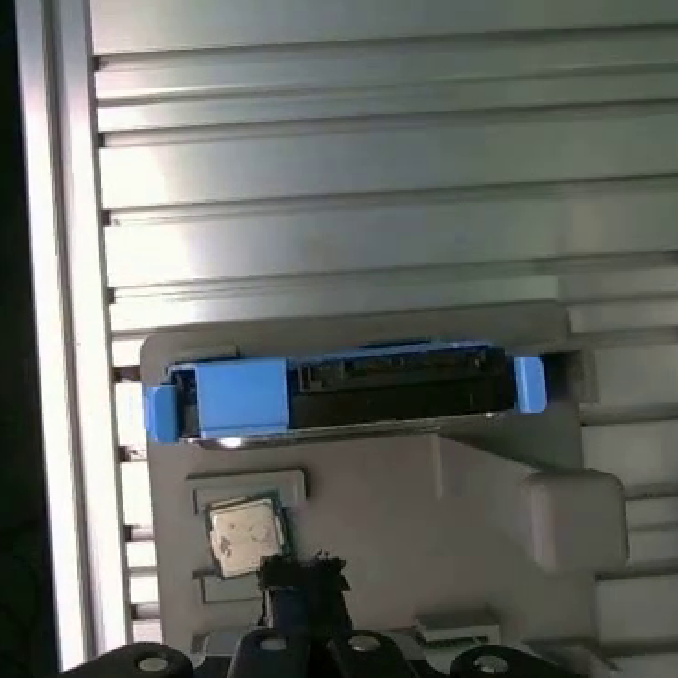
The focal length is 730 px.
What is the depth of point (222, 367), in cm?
21.0
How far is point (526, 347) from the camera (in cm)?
33.2
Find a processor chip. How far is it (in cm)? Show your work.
Position in the image: (245, 531)
Endpoints: (211, 542), (284, 529)
Size in pixels = sqrt((284 - 211)^2 + (542 - 529)^2) = 74 px
True size: about 3.5 cm
Depth = focal length * true size / size in pixels = 730 * 3.5 / 74 = 34.5 cm
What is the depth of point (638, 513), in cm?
37.0
